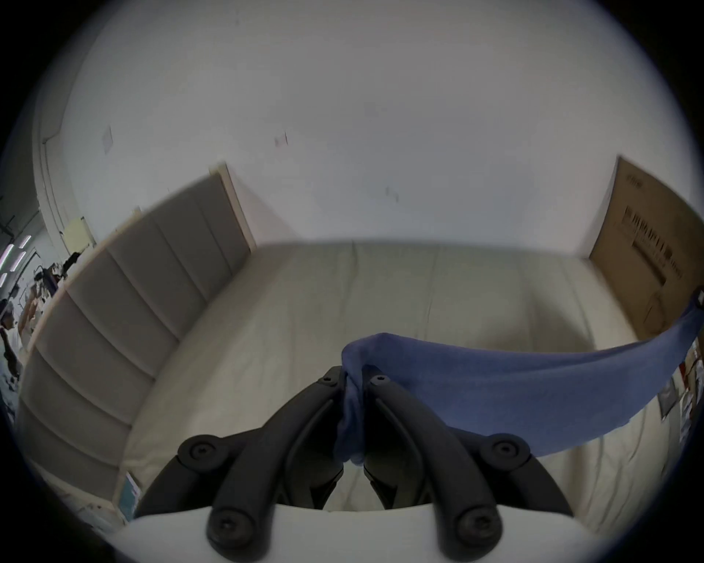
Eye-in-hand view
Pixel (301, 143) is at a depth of 54.1 cm.
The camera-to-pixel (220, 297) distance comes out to 56.7 cm.
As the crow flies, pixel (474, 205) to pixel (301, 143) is 57.3 cm.
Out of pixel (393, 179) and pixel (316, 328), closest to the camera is pixel (316, 328).
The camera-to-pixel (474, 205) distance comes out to 55.9 cm.
